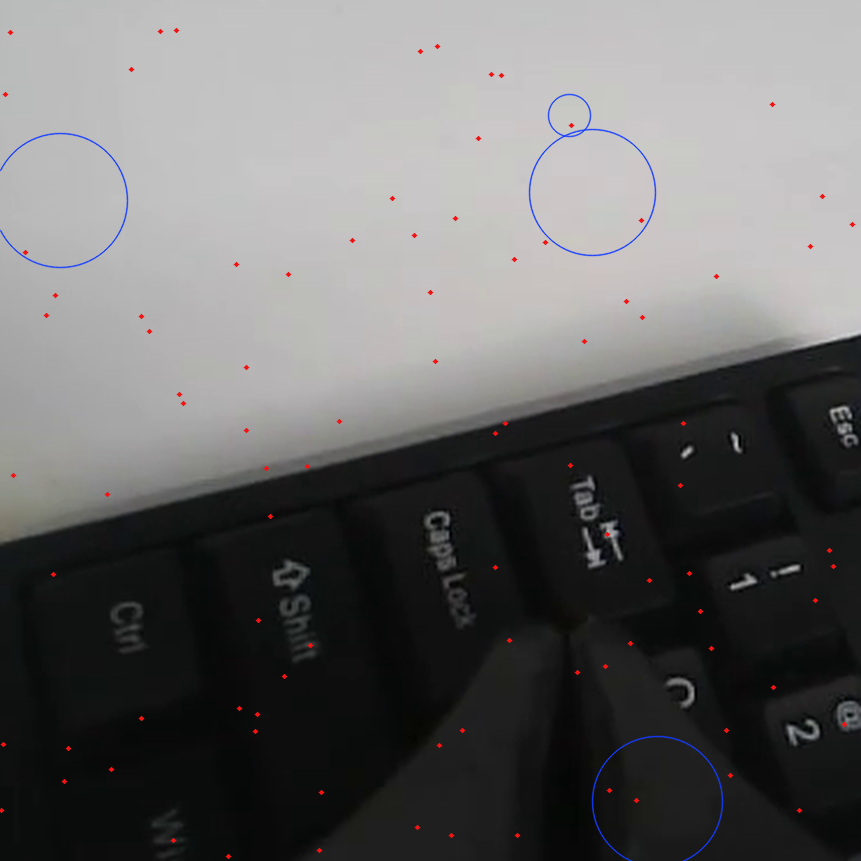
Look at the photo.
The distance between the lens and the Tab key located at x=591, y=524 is 5.7 inches.
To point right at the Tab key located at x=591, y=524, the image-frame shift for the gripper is up.
